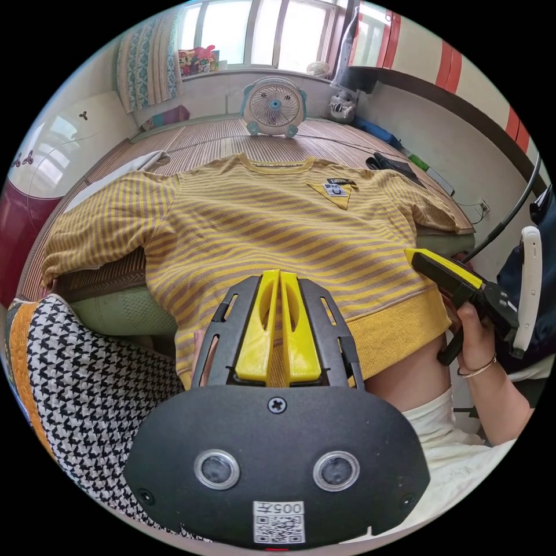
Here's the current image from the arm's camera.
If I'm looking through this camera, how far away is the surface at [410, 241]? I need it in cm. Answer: 39.3 centimetres
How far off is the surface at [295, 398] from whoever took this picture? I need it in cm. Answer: 4.8 centimetres
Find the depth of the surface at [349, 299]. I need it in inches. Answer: 9.1 inches
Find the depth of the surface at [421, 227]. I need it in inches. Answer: 18.1 inches
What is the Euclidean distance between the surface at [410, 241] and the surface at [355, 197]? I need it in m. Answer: 0.232 metres
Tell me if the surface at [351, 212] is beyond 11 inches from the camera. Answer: Yes
